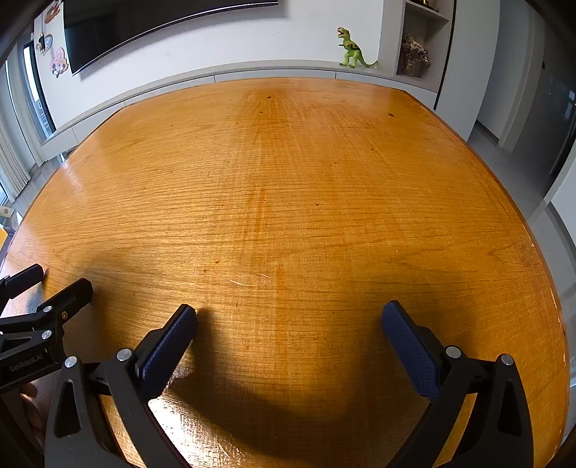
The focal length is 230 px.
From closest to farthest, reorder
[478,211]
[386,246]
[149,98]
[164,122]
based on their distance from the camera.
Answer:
1. [386,246]
2. [478,211]
3. [164,122]
4. [149,98]

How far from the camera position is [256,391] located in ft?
0.272

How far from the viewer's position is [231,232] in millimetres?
139

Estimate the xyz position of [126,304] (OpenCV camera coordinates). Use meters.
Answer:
(-0.099, 0.042, 0.106)

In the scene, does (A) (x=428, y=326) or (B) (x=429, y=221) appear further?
(B) (x=429, y=221)

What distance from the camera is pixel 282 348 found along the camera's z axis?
9.6 cm

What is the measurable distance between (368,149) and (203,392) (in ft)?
0.765

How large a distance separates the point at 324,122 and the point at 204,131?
14.0cm

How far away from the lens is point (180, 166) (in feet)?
0.617

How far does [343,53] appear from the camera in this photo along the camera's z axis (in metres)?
0.953

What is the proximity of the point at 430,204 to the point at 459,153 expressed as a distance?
15.0cm

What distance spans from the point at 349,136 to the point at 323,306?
0.600 feet

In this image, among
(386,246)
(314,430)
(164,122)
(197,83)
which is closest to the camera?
(314,430)

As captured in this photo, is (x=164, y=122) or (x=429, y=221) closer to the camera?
(x=429, y=221)

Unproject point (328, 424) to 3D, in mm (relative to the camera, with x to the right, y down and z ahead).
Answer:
(18, 84, 72)

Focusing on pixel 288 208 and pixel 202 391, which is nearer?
pixel 202 391

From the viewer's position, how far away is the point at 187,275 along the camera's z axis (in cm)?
12.0

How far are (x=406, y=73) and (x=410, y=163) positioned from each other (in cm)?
125.2

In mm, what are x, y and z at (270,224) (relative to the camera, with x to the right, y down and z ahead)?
(-11, -6, 142)

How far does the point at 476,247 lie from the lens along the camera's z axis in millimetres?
129

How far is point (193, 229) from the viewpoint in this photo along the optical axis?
0.462 feet

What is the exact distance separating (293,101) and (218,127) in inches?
4.75

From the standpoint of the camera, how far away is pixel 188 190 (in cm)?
16.5
